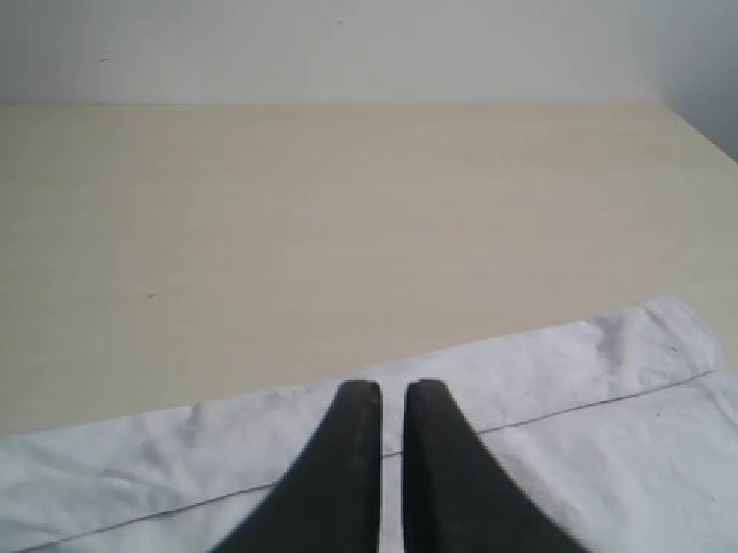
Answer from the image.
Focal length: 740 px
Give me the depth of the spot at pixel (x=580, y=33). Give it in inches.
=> 26.5
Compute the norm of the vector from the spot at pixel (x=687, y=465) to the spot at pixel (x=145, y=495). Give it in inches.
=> 9.6
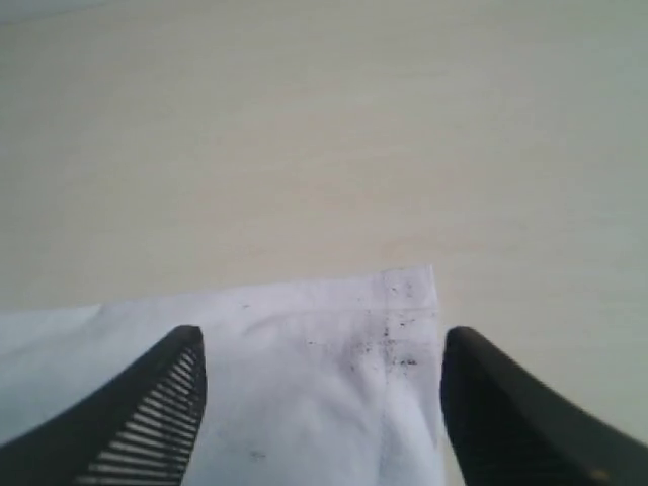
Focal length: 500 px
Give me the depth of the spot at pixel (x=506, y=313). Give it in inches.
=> 7.9
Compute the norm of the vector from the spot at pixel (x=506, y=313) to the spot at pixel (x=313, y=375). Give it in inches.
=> 3.2
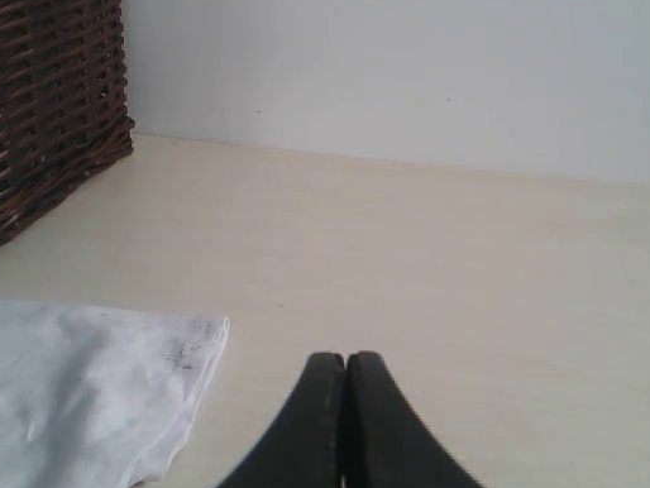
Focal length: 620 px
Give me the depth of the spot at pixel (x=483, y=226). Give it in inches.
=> 23.6
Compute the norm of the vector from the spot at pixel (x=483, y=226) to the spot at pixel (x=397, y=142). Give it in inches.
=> 6.6
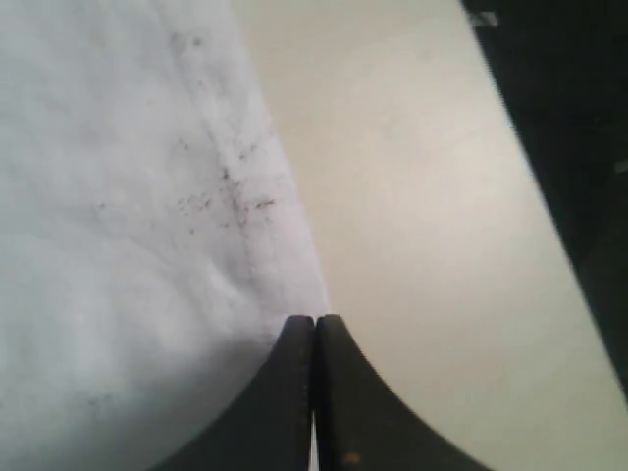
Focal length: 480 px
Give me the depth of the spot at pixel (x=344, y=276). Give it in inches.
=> 5.8
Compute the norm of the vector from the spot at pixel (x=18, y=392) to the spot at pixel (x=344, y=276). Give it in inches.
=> 3.4
